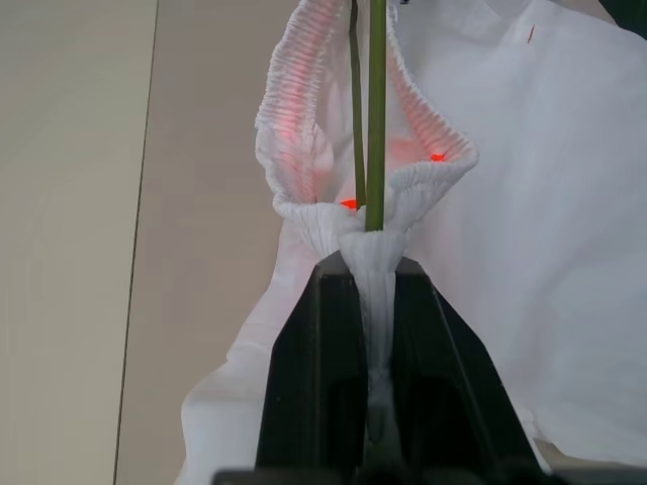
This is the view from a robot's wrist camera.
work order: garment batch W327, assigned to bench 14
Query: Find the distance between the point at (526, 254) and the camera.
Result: 21.5 centimeters.
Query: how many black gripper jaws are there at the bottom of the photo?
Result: there are two black jaws.
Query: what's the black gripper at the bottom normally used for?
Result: grabbing and holding things
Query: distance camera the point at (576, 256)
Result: 20.9 centimeters.
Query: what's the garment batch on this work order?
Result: batch W327
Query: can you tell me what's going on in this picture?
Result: a black gripper is pinching the gathered edge of a white piece of fabric that's lying on a flat beige surface, with thin green rods reaching in from the top.
